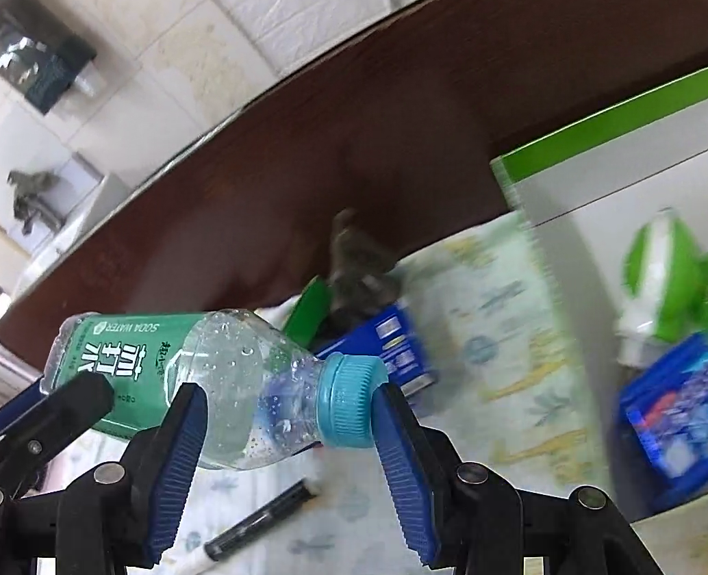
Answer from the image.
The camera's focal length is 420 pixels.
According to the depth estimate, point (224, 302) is 34 cm from the camera.
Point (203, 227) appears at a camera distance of 28 cm.
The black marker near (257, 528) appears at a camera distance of 24 cm.
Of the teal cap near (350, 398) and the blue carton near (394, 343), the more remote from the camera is the blue carton.
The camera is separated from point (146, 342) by 13 cm.
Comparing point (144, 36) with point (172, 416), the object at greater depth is point (144, 36).
